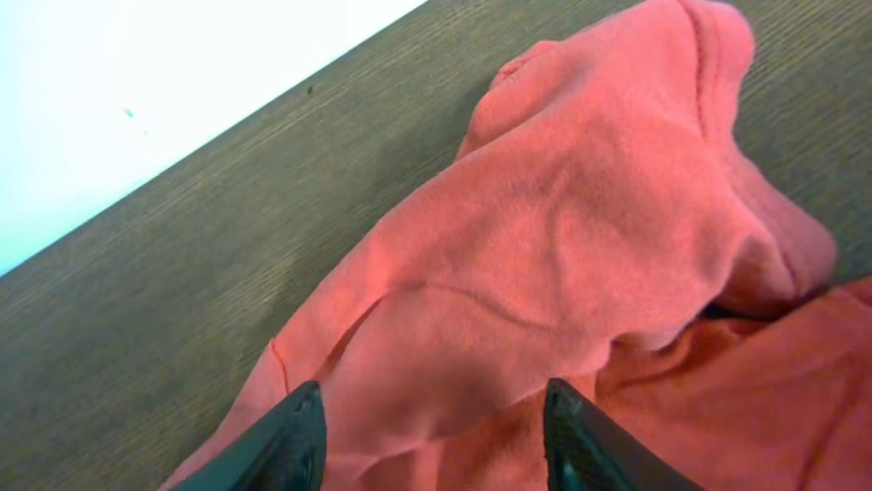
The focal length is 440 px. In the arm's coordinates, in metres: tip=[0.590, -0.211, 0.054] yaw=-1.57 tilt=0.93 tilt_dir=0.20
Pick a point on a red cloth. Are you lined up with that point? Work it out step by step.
Red cloth: pixel (601, 220)
Where the gripper would land if lowered vertically: (460, 415)
Offset right in the picture ~ 0.042 m
Offset up in the picture ~ 0.046 m
Picture right, in the arm's axes = (cos(yaw), sin(yaw)) = (cos(-1.57), sin(-1.57)) = (0.001, -1.000)
Picture up, in the arm's axes = (-sin(yaw), cos(yaw)) = (1.000, 0.001)
Move = offset right * picture right + offset up * picture up = 0.042 * (0.001, -1.000) + 0.046 * (1.000, 0.001) = (0.046, -0.042) m
Goal = tip + move = (0.590, -0.211) + (0.046, -0.042) = (0.636, -0.253) m
Length of the move = sqrt(0.046**2 + (-0.042)**2) = 0.062 m
Lined up (within 0.02 m)? 0.062 >= 0.02, so no
